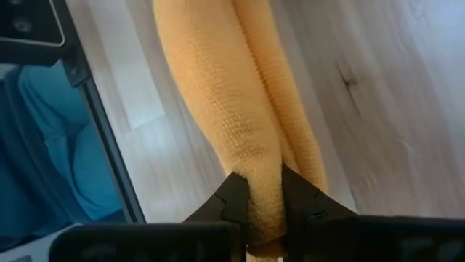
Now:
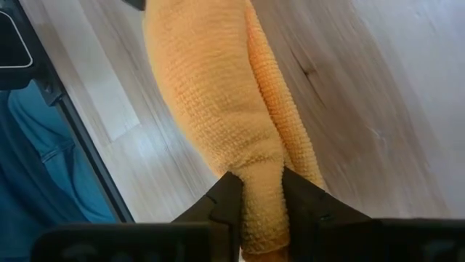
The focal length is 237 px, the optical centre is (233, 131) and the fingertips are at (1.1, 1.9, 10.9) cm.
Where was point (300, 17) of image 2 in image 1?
[349, 27]
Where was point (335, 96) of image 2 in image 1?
[373, 109]
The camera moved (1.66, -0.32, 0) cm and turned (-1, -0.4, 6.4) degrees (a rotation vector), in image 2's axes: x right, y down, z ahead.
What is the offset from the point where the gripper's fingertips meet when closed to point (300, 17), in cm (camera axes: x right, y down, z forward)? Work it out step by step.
Same point in image 1: (349, 27)
Lens distortion: small
With the camera's turn undone = (349, 27) rotated by (1, 0.4, -6.4) degrees = (339, 9)
Disparity in x = 339 - 300 = 39 px
Pixels from centre = 339 - 233 = 106 px
Depth = (focal length * move right - pixels from centre * move ahead) / disparity = (237 * 1.66 - 106 * 0) / 39 = (393.42 - 0) / 39 = 393.42 / 39 = 10.1 cm
Right of the camera = (x - centre x) * depth / focal length = (300 - 233) * 10.1 / 237 = 2.9 cm
Down from the camera = (y - centre y) * depth / focal length = (17 - 131) * 10.1 / 237 = -4.9 cm
Offset = (right, down, depth) - fingertips = (2.9, -4.9, 10.1) - (1.1, 1.9, 10.9) = (1.8, -6.8, -0.8) cm
Between the fingers? no
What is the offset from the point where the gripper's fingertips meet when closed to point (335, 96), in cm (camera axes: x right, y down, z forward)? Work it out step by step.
Same point in image 1: (373, 109)
Lens distortion: small
With the camera's turn undone = (373, 109) rotated by (1, 0.4, -6.4) degrees = (372, 89)
Disparity in x = 372 - 335 = 37 px
Pixels from centre = 372 - 233 = 139 px
Depth = (focal length * move right - pixels from centre * move ahead) / disparity = (237 * 1.66 - 139 * 0) / 37 = (393.42 - 0) / 37 = 393.42 / 37 = 10.6 cm
Right of the camera = (x - centre x) * depth / focal length = (335 - 233) * 10.6 / 237 = 4.6 cm
Down from the camera = (y - centre y) * depth / focal length = (96 - 131) * 10.6 / 237 = -1.6 cm
Offset = (right, down, depth) - fingertips = (4.6, -1.6, 10.6) - (1.1, 1.9, 10.9) = (3.5, -3.5, -0.3) cm
Between the fingers? no
